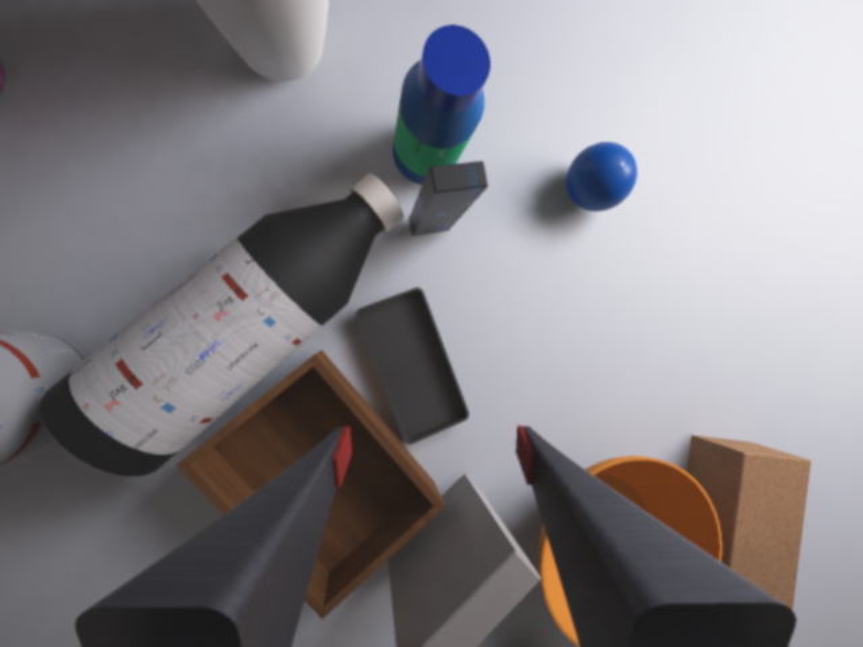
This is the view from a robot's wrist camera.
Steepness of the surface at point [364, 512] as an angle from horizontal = 0 deg
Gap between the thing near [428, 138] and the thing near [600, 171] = 2.8 inches
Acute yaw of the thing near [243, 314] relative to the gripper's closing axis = 41 deg
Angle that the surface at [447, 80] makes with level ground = 0 deg
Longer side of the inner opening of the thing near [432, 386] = 3.5 inches
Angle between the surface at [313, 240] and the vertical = 64 deg
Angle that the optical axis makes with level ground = 80 deg
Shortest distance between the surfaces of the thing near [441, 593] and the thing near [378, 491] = 0.4 inches
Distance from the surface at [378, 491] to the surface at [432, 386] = 2.9 inches
